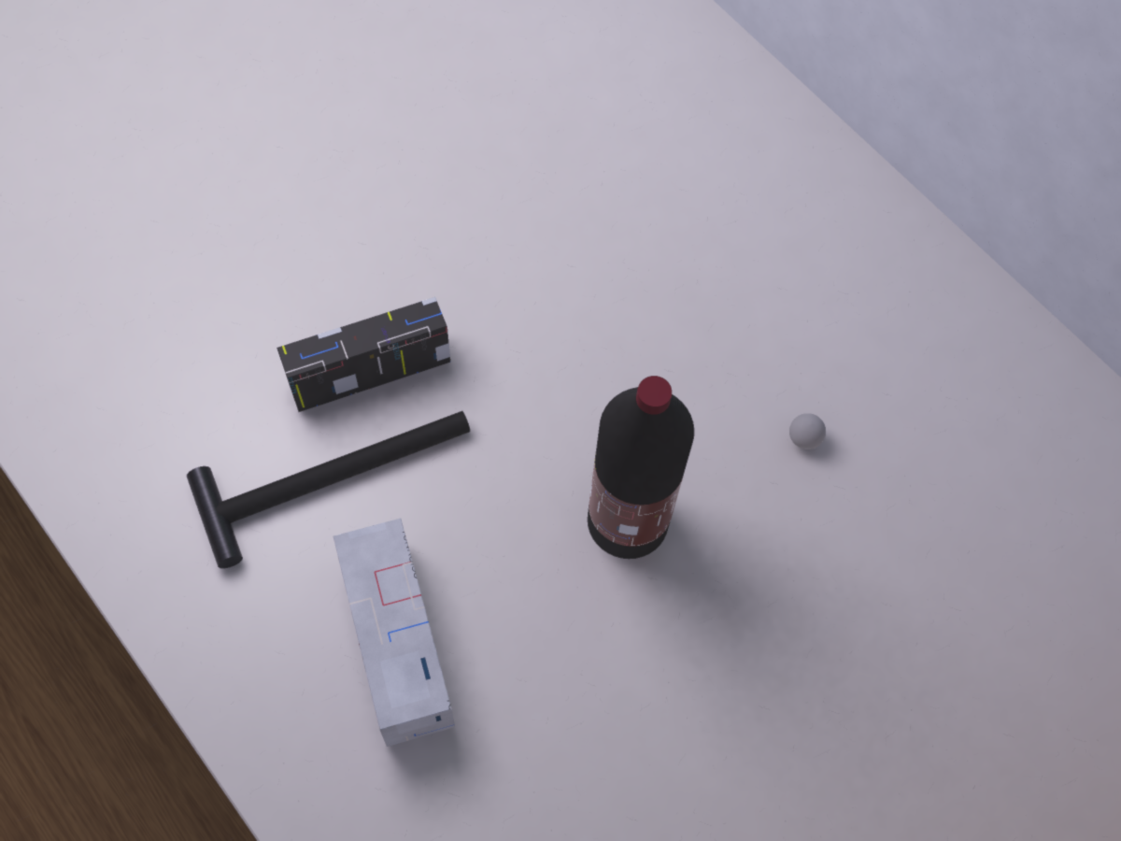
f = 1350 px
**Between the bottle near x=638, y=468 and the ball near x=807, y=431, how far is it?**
0.31 meters

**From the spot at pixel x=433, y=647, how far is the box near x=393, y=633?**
0.04 meters

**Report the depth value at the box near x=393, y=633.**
1.31 meters

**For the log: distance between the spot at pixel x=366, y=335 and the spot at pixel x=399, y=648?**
0.34 meters

